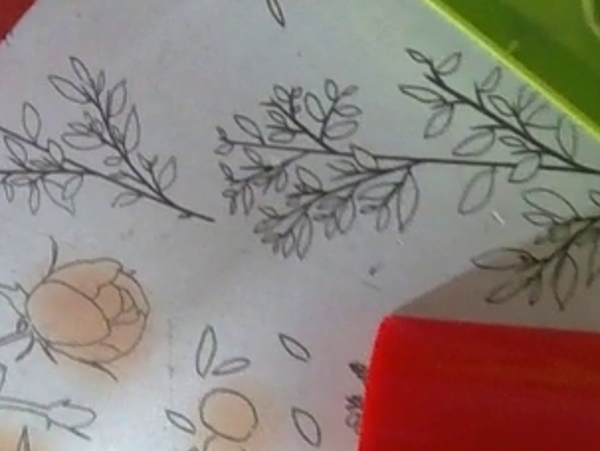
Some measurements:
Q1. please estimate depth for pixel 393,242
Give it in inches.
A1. 4.3

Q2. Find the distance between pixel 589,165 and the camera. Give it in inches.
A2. 3.9

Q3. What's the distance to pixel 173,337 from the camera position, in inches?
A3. 4.7

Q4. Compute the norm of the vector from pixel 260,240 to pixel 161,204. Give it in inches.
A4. 0.6

